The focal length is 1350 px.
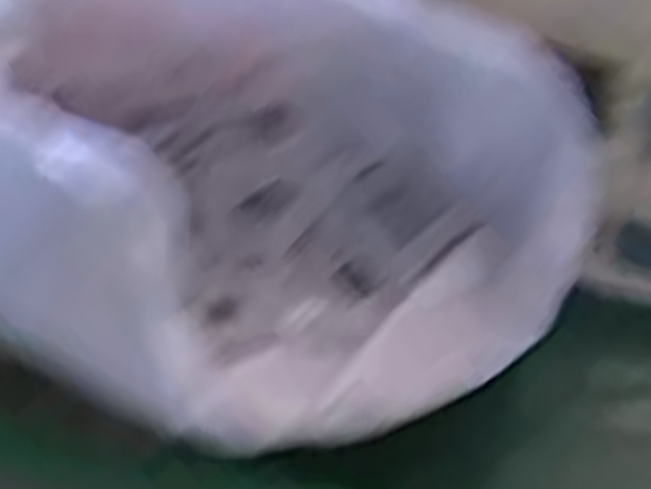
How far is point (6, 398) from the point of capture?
0.800 metres

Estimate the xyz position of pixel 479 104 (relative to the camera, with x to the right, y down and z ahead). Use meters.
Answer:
(0.088, -0.081, 0.795)

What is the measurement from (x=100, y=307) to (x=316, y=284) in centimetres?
19.2

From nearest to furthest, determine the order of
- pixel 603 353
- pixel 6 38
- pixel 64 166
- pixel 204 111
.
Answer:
pixel 64 166
pixel 6 38
pixel 204 111
pixel 603 353

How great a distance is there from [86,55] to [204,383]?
0.244 meters

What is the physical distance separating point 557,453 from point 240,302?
0.990ft

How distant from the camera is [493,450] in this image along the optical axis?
100.2cm

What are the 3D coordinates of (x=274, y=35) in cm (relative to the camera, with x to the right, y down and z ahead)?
(-3.1, -12.4, 81.1)

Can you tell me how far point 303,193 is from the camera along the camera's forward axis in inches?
33.60

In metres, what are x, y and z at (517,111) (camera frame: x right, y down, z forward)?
(0.109, -0.076, 0.792)

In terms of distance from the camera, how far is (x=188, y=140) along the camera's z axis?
856 millimetres

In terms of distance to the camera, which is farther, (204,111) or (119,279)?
(204,111)

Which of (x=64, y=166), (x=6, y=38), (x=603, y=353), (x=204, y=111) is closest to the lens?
(x=64, y=166)

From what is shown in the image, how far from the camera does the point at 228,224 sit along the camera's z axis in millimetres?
864

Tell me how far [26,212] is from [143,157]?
2.85 inches

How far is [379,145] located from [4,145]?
0.880 feet

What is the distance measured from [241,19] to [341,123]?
0.288 feet

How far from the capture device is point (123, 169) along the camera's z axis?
669mm

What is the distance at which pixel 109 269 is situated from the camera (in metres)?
0.662

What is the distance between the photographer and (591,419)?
3.153 ft

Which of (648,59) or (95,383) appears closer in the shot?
(95,383)

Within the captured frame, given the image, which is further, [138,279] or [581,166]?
[581,166]

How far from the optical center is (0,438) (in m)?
0.808
